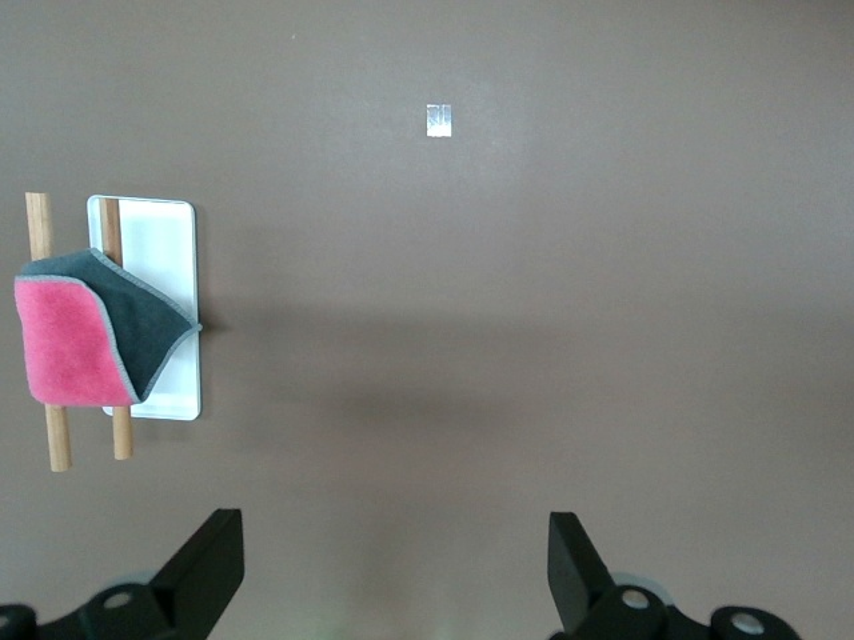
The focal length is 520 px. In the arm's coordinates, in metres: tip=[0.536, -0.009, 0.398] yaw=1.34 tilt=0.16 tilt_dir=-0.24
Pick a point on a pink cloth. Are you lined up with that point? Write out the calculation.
Pink cloth: pixel (75, 370)
Where the gripper would land: (421, 291)
Gap right in the picture ~ -0.293 m
Gap up in the picture ~ -0.035 m
Picture right, in the arm's axes = (cos(yaw), sin(yaw)) = (cos(1.34), sin(1.34)) = (0.229, 0.973)
Picture up, in the arm's axes = (-sin(yaw), cos(yaw)) = (-0.973, 0.229)
Move = gap right * picture right + gap up * picture up = -0.293 * (0.229, 0.973) + (-0.035) * (-0.973, 0.229) = (-0.033, -0.293) m
New position = tip + move = (0.536, -0.009) + (-0.033, -0.293) = (0.503, -0.302) m
Distance to move = sqrt((-0.033)**2 + (-0.293)**2) = 0.295 m
Lined up (within 0.02 m)? 0.295 >= 0.02, so no
